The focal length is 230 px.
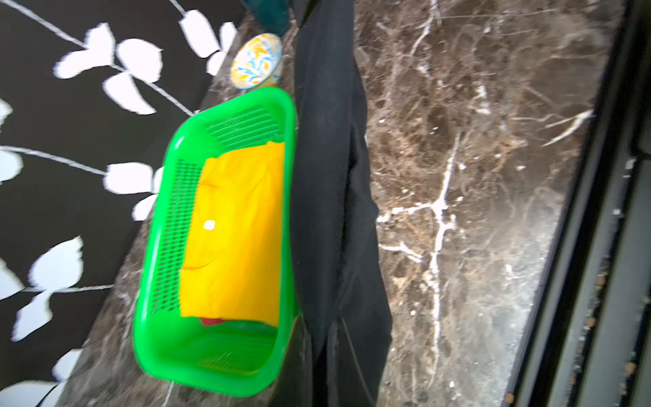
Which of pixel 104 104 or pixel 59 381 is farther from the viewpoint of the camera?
pixel 59 381

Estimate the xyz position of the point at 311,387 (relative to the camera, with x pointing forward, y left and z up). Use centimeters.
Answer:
(6.1, 0.3, -4.8)

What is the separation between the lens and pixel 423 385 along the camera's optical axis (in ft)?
0.841

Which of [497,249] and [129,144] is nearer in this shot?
[497,249]

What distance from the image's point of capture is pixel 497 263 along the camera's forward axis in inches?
10.17

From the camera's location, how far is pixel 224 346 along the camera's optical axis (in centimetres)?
32.2

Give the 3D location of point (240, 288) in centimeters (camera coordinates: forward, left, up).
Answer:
(32.6, 11.5, -12.2)

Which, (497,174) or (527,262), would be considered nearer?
(527,262)

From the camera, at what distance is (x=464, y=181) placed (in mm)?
293

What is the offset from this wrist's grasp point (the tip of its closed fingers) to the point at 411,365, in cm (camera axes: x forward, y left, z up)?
(17.0, -10.6, -13.3)

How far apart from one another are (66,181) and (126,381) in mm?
377

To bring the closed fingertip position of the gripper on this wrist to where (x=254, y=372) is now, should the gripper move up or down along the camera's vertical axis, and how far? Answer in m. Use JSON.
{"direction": "down", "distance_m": 0.126}

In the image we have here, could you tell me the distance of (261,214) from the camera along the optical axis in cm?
34.9

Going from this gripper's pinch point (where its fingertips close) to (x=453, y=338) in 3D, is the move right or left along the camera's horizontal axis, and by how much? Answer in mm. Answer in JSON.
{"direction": "right", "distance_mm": 150}

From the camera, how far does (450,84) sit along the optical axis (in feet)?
1.092

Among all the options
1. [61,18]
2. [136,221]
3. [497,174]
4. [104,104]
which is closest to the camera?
[497,174]

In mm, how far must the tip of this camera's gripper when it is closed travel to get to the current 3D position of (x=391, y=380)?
246

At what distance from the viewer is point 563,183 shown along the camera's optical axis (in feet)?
0.831

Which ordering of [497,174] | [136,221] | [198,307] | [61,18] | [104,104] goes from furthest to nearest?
[136,221], [104,104], [61,18], [198,307], [497,174]

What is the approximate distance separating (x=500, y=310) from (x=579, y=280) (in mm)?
77

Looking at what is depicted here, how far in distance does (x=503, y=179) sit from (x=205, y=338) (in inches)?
18.38

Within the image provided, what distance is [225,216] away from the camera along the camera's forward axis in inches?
14.83

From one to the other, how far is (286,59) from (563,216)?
1.681 ft

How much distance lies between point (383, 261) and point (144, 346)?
0.349 metres

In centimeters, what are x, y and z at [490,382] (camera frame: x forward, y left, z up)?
(23.5, -17.6, -17.8)

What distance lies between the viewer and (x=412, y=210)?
1.018ft

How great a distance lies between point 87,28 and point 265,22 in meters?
0.314
